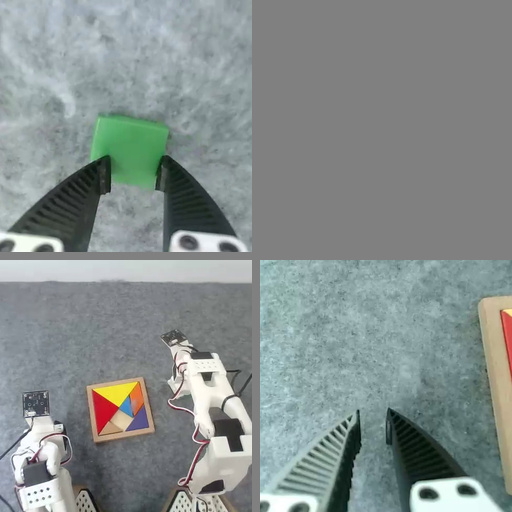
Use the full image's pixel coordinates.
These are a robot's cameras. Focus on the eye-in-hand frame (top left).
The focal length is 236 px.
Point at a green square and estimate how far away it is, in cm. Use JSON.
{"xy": [131, 144], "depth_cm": 11.5}
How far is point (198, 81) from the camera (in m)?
0.113
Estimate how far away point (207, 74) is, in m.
0.112
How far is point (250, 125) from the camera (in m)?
0.121
